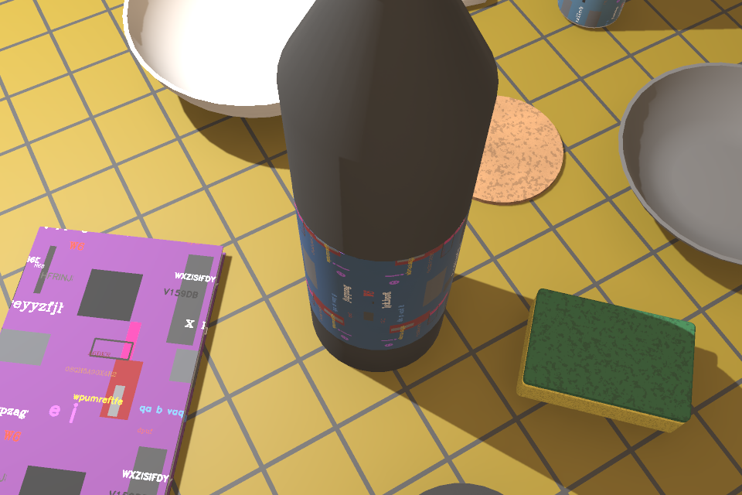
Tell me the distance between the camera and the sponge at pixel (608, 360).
18.0 inches
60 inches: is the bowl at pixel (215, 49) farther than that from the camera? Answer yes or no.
no
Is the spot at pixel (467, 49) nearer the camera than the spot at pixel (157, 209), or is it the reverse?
the spot at pixel (467, 49)
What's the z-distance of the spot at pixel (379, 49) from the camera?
10.0 inches
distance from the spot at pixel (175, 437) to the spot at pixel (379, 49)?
11.5 inches
